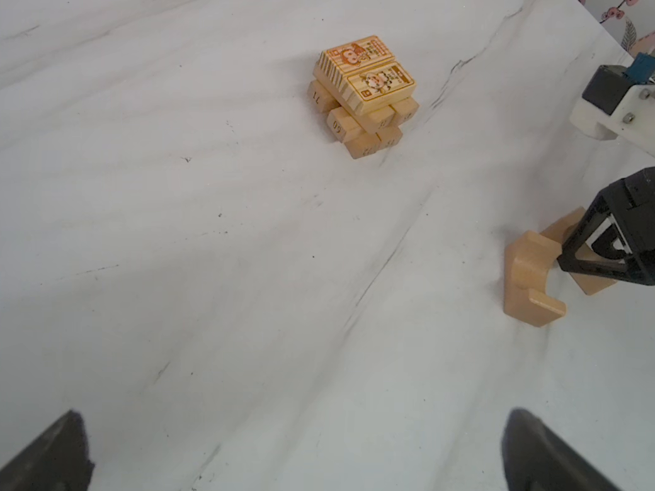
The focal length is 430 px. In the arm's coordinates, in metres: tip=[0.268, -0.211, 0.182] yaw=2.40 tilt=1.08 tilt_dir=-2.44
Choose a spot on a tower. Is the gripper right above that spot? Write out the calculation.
Tower: at (365, 96)
Where the gripper would land: (223, 479)
Gap right in the picture ≈ 0.084 m
Gap up in the picture ≈ 0.234 m
Picture right, in the arm's axes = (cos(yaw), sin(yaw)) = (cos(2.40), sin(2.40)) = (-0.737, 0.675)
Picture up, in the arm's axes = (-sin(yaw), cos(yaw)) = (-0.675, -0.737)
Move = gap right × picture right + gap up × picture up = 0.084 × (-0.737, 0.675) + 0.234 × (-0.675, -0.737) = (-0.220, -0.116) m
Target = tip + move = (0.268, -0.211) + (-0.220, -0.116) = (0.048, -0.327) m
Distance to move = √((-0.220)² + (-0.116)²) = 0.249 m
Lined up (within 0.02 m)? 0.249 ≥ 0.02, so no
